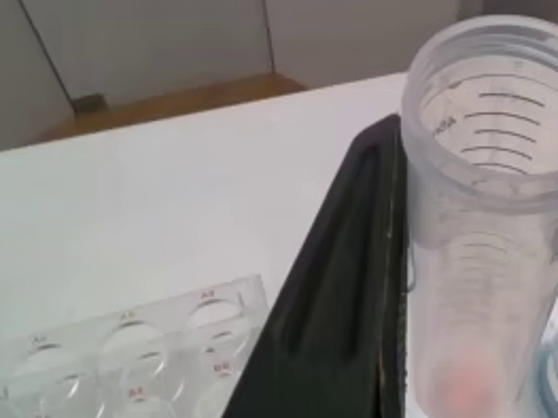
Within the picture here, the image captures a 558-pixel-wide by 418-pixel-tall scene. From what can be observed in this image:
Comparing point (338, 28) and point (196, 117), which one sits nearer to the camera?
point (196, 117)

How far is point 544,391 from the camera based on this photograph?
0.35 meters

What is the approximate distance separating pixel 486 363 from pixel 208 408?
19.8 centimetres

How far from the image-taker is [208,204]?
0.44 m

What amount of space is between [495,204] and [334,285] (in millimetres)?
26

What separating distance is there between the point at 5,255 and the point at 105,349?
0.14 meters

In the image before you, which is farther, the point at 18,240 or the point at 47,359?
the point at 18,240

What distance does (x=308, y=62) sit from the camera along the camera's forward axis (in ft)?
4.43

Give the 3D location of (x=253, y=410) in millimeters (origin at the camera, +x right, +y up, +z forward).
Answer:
(-2, -21, 74)

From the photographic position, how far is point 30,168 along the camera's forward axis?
47.2 cm

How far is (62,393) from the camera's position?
0.32 m

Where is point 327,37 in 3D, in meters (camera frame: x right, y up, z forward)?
(0.092, 0.316, 1.256)

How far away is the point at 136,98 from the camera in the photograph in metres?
1.42

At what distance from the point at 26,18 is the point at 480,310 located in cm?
123.8

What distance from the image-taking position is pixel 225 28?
131.3cm

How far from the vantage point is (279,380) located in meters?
0.08

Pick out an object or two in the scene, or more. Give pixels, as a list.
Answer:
- slim clear test tube (506,215)

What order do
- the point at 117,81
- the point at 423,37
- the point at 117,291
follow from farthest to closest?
the point at 117,81, the point at 423,37, the point at 117,291
